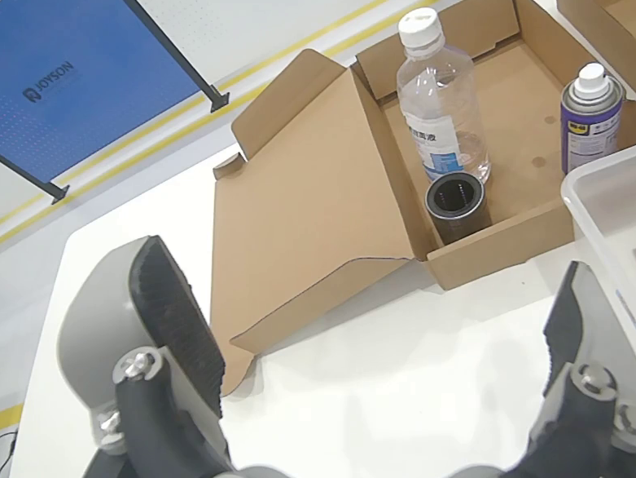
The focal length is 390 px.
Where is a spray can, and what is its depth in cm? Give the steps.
Location: (591, 104)
Edge pixels: (561, 117), (620, 119)
Size in the image = sqrt((620 - 561)**2 + (119 - 117)**2) = 59 px
Physical size ~ 4.4 cm
Depth = focal length * physical size / size in the image = 390 * 4.4 / 59 = 29.1 cm
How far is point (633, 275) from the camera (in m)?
0.310
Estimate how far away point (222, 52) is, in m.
2.341
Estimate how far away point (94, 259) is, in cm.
63.6
